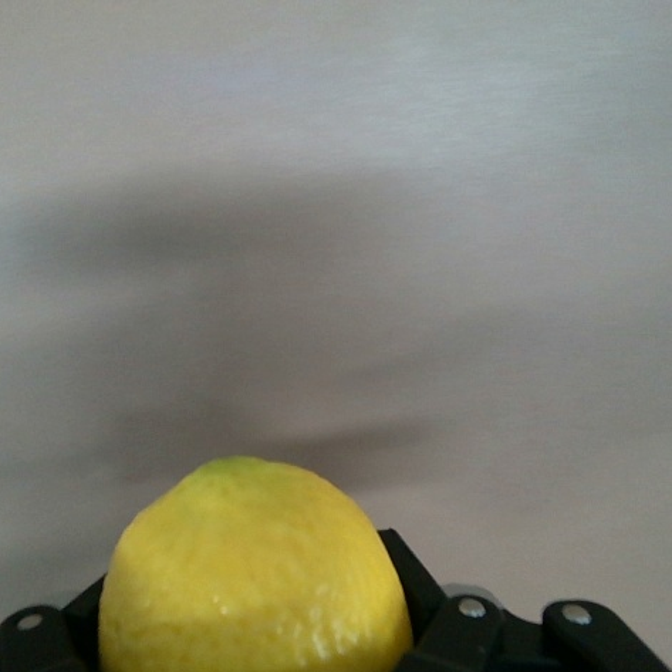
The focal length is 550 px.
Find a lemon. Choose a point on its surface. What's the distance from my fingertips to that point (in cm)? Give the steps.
Where the fingertips would meet: pixel (275, 543), depth ~ 16.4 cm
Lemon: pixel (253, 576), depth ~ 10.2 cm
Forward = object depth - fingertip depth = 10.2 - 16.4 = -6.2 cm
Right of the fingertips ~ 0.0 cm
Down from the fingertips ~ -1.6 cm
Straight-line distance = sqrt(forward**2 + right**2 + down**2) = sqrt((-6.2)**2 + 0.0**2 + (-1.6)**2) = 6.4 cm
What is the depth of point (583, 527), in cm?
22.9
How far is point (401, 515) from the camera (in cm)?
22.9
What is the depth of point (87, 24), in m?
0.178
